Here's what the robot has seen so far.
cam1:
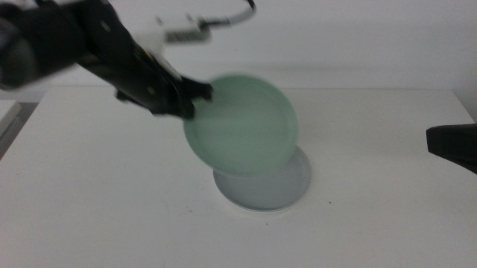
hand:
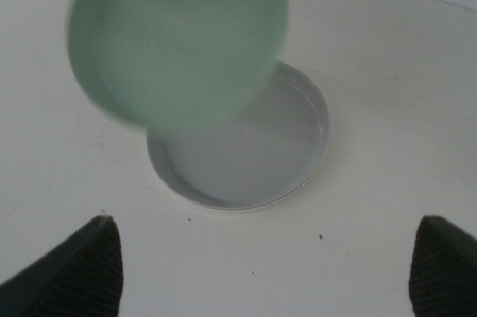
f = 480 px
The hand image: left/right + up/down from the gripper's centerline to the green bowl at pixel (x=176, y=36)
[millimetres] left: 63 and up: 0
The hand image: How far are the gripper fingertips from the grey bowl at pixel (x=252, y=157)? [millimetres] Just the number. 358
